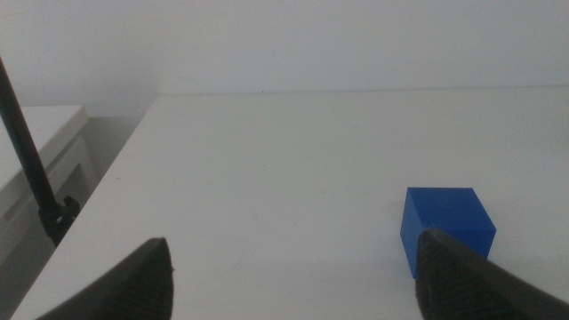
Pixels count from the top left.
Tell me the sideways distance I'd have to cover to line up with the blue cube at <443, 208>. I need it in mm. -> right: 114 mm
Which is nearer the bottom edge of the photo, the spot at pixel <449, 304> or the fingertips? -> the spot at pixel <449, 304>
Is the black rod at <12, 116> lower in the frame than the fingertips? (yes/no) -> no
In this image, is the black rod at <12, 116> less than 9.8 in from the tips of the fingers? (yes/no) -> no
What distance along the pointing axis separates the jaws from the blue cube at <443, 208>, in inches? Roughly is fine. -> 7 in
